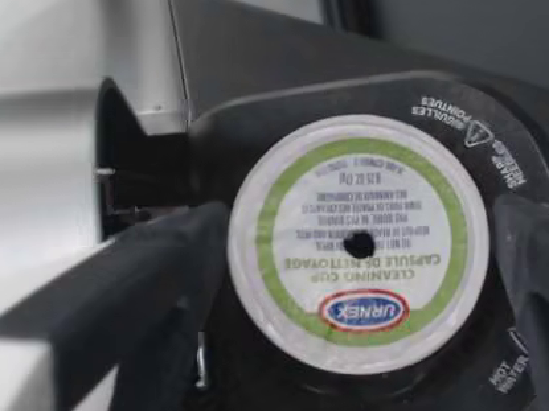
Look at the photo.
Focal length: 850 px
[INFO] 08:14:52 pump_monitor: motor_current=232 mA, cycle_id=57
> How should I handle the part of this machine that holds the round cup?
Keep your fingers away from the sharp needles and watch out for hot water.
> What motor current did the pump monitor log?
The pump monitor logged a motor current of 232 mA.
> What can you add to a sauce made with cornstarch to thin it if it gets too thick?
A little water or stock.
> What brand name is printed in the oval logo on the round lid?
Urnex
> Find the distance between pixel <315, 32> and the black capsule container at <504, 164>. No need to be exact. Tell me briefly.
~13 cm
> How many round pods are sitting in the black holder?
Just one.
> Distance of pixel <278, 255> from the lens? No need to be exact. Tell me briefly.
Roughly 17 cm from the viewpoint.
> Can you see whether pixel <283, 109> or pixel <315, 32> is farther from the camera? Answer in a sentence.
Pixel <315, 32> is the more distant one.
